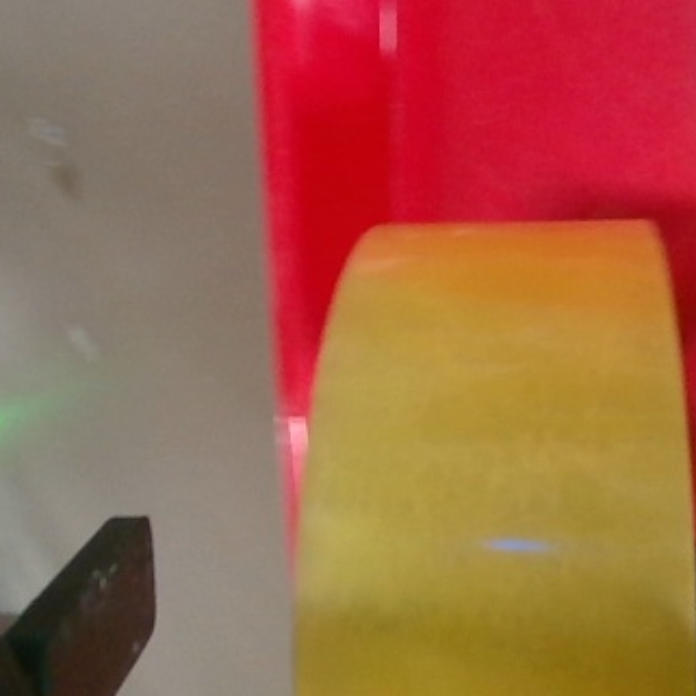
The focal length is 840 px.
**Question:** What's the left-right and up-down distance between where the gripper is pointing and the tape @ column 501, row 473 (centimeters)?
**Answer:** Move 1.6 cm to the right and 3.1 cm up.

